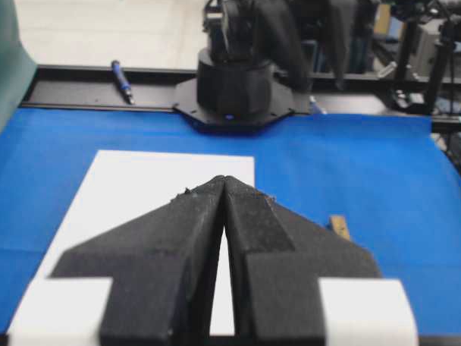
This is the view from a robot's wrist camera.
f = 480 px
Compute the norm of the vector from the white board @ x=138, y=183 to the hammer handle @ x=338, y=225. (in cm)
50.8cm.
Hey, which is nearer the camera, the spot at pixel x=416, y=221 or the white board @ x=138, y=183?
The spot at pixel x=416, y=221.
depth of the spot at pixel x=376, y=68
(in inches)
123.2in.
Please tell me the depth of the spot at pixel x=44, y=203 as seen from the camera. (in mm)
589mm.
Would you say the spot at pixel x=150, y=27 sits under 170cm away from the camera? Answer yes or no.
No.
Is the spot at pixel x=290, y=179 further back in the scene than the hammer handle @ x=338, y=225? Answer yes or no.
Yes.
